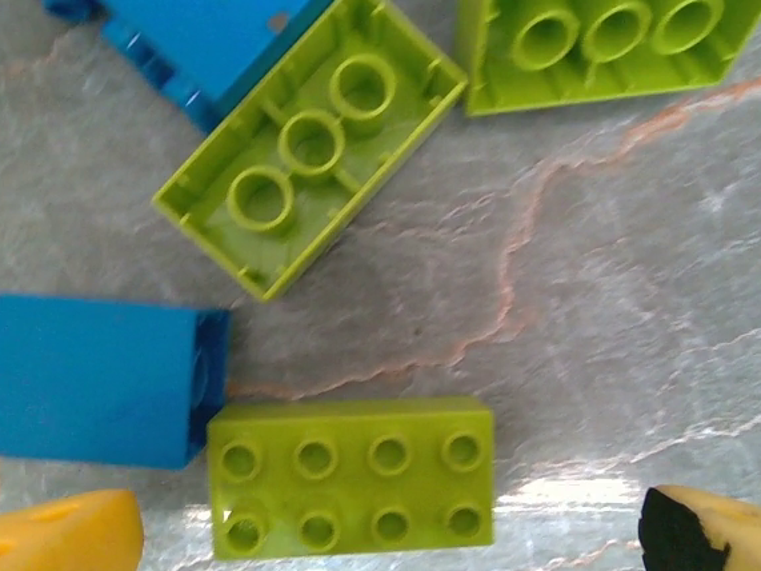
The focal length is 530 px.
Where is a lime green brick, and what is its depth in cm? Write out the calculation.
Position in the image: (532, 54)
Edge pixels: (457, 58), (736, 58)
Apparent span = 736 - 457 = 279 px
True span ~ 6.5 cm
Depth = focal length * true span / apparent span = 530 * 6.5 / 279 = 12.3 cm
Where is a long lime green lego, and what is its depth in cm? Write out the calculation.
Position in the image: (357, 476)
Edge pixels: (210, 483), (492, 472)
Apparent span = sqrt((492 - 210)**2 + (483 - 472)**2) = 282 px
True span ~ 6.2 cm
Depth = focal length * true span / apparent span = 530 * 6.2 / 282 = 11.7 cm
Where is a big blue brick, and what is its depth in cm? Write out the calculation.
Position in the image: (99, 380)
Edge pixels: (93, 460), (105, 302)
Apparent span = sqrt((105 - 93)**2 + (460 - 302)**2) = 158 px
True span ~ 3.1 cm
Depth = focal length * true span / apparent span = 530 * 3.1 / 158 = 10.4 cm
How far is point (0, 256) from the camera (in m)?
0.128
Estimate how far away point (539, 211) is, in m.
0.136
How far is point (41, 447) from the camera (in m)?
0.101
